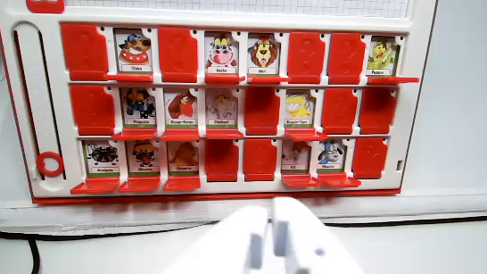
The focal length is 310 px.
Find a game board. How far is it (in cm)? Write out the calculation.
Position in the image: (217, 90)
Opposite edges: (10, 88), (419, 88)
Apparent size = 419 - 10 = 409 px
Real size ~ 31.4 cm
Distance from the camera = focal length * real size / apparent size = 310 * 31.4 / 409 = 23.8 cm
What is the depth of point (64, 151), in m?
0.241
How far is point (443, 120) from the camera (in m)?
0.283
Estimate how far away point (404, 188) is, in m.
0.295
